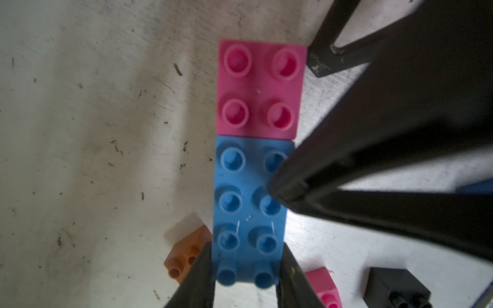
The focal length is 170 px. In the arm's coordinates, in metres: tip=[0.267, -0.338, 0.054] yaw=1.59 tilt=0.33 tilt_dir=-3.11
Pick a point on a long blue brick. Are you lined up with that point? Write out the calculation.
Long blue brick: pixel (249, 215)
Going straight down, the gripper lands at: (245, 250)
Error right in the picture ≈ 0.002 m
Error up in the picture ≈ 0.027 m
Picture right, in the arm's axes = (cos(yaw), sin(yaw)) = (cos(1.59), sin(1.59)) = (-0.019, 1.000)
Picture up, in the arm's axes = (-sin(yaw), cos(yaw)) = (-1.000, -0.019)
Move = error right * picture right + error up * picture up = 0.002 * (-0.019, 1.000) + 0.027 * (-1.000, -0.019) = (-0.027, 0.001) m
Target = tip + move = (0.267, -0.338) + (-0.027, 0.001) = (0.240, -0.337) m
Distance to move = sqrt((-0.027)^2 + 0.001^2) = 0.027 m
Lined up (within 0.02 m)? 0.027 >= 0.02, so no
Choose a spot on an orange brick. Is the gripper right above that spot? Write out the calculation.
Orange brick: pixel (185, 250)
Going straight down, the gripper lands at: (245, 250)
Error right in the picture ≈ -0.041 m
Error up in the picture ≈ -0.016 m
Picture right, in the arm's axes = (cos(yaw), sin(yaw)) = (cos(1.59), sin(1.59)) = (-0.019, 1.000)
Picture up, in the arm's axes = (-sin(yaw), cos(yaw)) = (-1.000, -0.019)
Move = error right * picture right + error up * picture up = -0.041 * (-0.019, 1.000) + (-0.016) * (-1.000, -0.019) = (0.017, -0.041) m
Target = tip + move = (0.267, -0.338) + (0.017, -0.041) = (0.284, -0.379) m
Distance to move = sqrt(0.017^2 + (-0.041)^2) = 0.044 m
Lined up (within 0.02 m)? 0.044 >= 0.02, so no
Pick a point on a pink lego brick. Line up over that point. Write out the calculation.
Pink lego brick: pixel (259, 111)
Going straight down, the gripper lands at: (245, 250)
Error right in the picture ≈ 0.005 m
Error up in the picture ≈ 0.069 m
Picture right, in the arm's axes = (cos(yaw), sin(yaw)) = (cos(1.59), sin(1.59)) = (-0.019, 1.000)
Picture up, in the arm's axes = (-sin(yaw), cos(yaw)) = (-1.000, -0.019)
Move = error right * picture right + error up * picture up = 0.005 * (-0.019, 1.000) + 0.069 * (-1.000, -0.019) = (-0.069, 0.004) m
Target = tip + move = (0.267, -0.338) + (-0.069, 0.004) = (0.198, -0.334) m
Distance to move = sqrt((-0.069)^2 + 0.004^2) = 0.069 m
Lined up already (within 0.02 m)? 0.069 >= 0.02, so no
